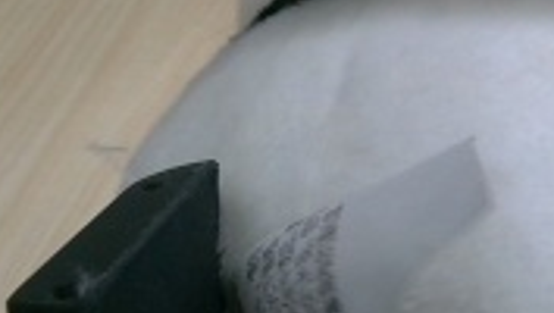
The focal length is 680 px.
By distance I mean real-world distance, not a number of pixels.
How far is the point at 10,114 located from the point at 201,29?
75mm

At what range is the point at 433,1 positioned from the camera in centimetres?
11.0

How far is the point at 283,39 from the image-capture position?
113mm

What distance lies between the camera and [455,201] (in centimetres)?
8.1

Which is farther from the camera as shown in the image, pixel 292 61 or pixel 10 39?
pixel 10 39

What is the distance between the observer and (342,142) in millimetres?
91

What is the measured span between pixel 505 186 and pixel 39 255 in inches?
7.38

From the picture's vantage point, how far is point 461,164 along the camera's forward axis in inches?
3.22

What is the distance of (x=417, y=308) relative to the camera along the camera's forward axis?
0.262 ft

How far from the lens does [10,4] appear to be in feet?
0.969

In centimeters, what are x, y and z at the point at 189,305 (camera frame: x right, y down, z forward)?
(-1.0, 1.9, 8.9)

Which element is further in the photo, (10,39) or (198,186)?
(10,39)

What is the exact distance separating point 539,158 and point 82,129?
0.205 metres

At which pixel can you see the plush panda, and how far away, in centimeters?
[536, 251], 7.7 centimeters

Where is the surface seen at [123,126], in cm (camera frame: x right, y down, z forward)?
(-5.3, -1.1, 25.9)

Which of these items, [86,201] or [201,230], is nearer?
[201,230]

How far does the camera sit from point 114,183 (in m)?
0.247
